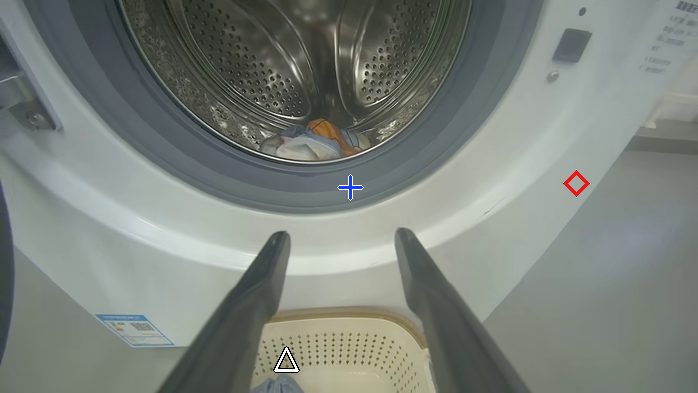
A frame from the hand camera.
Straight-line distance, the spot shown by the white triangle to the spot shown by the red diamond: 16.2 inches.
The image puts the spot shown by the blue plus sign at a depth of 9.7 inches.
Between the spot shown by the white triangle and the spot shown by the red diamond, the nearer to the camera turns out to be the spot shown by the red diamond.
